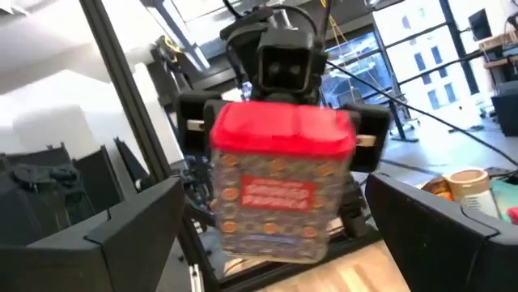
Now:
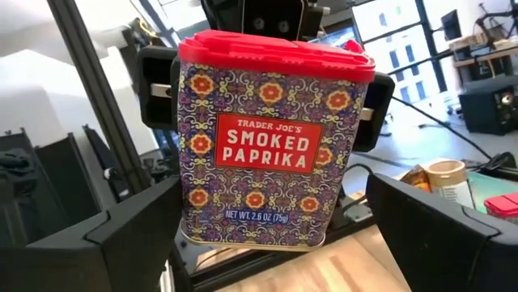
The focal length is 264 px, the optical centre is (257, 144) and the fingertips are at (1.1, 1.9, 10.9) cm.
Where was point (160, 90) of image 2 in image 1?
[195, 125]
